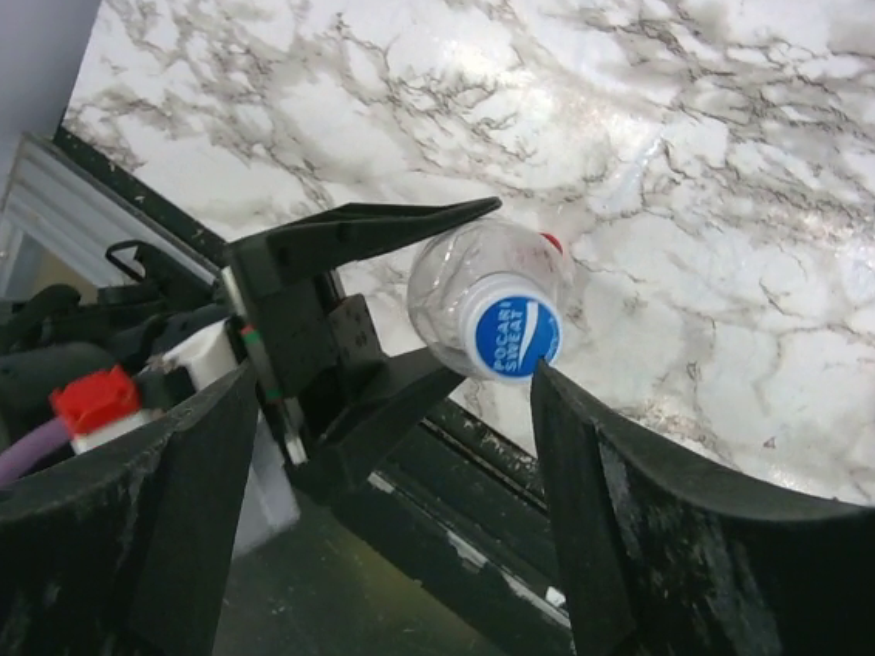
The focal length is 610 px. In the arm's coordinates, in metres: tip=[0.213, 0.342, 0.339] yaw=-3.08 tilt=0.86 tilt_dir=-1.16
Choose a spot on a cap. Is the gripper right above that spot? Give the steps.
Cap: pixel (509, 321)
Going straight down, the gripper lands at: (571, 291)
Gap right in the picture ≈ 0.021 m (measured in the arm's xy plane; from this camera angle, the point appears left of the landing spot)
Gap up in the picture ≈ 0.012 m (measured in the arm's xy plane; from this camera angle, the point appears below the landing spot)
Picture right, in the arm's axes = (cos(yaw), sin(yaw)) = (cos(-3.08), sin(-3.08)) = (-0.998, -0.062)
Picture up, in the arm's axes = (-sin(yaw), cos(yaw)) = (0.062, -0.998)
Move = gap right × picture right + gap up × picture up = 0.021 × (-0.998, -0.062) + 0.012 × (0.062, -0.998) = (-0.020, -0.013) m
Goal = tip + move = (0.213, 0.342) + (-0.020, -0.013) = (0.193, 0.329) m
Distance to move = √((-0.020)² + (-0.013)²) = 0.024 m
Lined up (within 0.02 m)? 0.024 ≥ 0.02, so no
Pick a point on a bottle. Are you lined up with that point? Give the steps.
Bottle: pixel (492, 282)
Going straight down, the gripper lands at: (571, 291)
Gap right in the picture ≈ 0.014 m (measured in the arm's xy plane; from this camera angle, the point appears left of the landing spot)
Gap up in the picture ≈ 0.022 m
Picture right, in the arm's axes = (cos(yaw), sin(yaw)) = (cos(-3.08), sin(-3.08)) = (-0.998, -0.062)
Picture up, in the arm's axes = (-sin(yaw), cos(yaw)) = (0.062, -0.998)
Move = gap right × picture right + gap up × picture up = 0.014 × (-0.998, -0.062) + 0.022 × (0.062, -0.998) = (-0.013, -0.023) m
Goal = tip + move = (0.213, 0.342) + (-0.013, -0.023) = (0.200, 0.319) m
Distance to move = √((-0.013)² + (-0.023)²) = 0.026 m
Lined up (within 0.02 m)? 0.026 ≥ 0.02, so no
